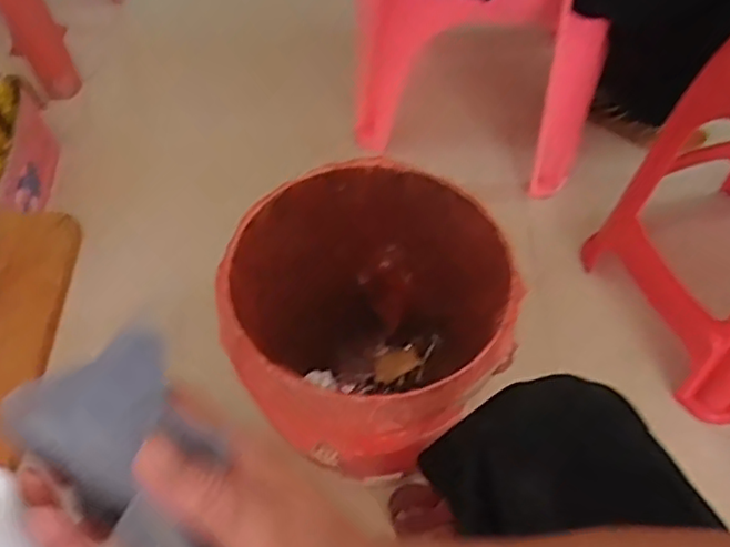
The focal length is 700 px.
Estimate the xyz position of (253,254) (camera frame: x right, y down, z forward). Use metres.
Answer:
(-0.141, -0.023, 0.893)

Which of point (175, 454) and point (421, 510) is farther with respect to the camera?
point (421, 510)

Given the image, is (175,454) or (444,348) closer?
(175,454)

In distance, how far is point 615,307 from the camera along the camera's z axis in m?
1.098

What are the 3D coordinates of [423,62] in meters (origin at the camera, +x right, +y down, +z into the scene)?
(0.094, -0.338, 1.148)

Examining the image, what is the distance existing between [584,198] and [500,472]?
0.804m

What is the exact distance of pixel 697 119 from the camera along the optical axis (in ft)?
2.633

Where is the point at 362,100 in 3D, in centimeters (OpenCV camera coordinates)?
(-0.4, -30.1, 124.8)

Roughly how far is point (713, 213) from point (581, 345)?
349 millimetres

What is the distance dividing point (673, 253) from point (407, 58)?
59.9 cm

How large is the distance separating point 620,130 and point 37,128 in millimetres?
1012

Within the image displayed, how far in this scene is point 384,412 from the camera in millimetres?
670

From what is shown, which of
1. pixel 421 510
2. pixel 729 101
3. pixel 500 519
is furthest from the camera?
pixel 421 510

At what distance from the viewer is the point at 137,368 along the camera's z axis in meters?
0.262

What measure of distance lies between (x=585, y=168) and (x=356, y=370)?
52.0 cm

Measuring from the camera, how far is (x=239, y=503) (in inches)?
9.65

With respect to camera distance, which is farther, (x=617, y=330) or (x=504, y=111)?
(x=504, y=111)

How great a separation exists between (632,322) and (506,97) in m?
0.432

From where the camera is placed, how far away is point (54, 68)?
1.320m

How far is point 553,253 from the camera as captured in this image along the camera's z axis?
1144mm

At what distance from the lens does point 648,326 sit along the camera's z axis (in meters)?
1.080

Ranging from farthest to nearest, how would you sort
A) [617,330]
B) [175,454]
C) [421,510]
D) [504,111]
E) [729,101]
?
1. [504,111]
2. [617,330]
3. [421,510]
4. [729,101]
5. [175,454]

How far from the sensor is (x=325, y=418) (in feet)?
2.232
